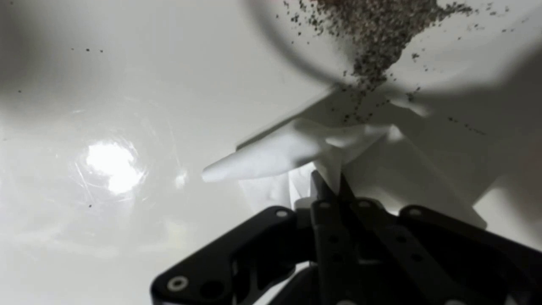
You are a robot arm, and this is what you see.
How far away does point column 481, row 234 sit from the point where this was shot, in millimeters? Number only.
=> 106
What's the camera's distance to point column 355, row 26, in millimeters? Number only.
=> 149
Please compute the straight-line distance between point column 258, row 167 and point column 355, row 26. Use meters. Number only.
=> 0.084
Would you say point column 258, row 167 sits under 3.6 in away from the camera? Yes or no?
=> No.
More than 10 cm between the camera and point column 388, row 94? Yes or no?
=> Yes.
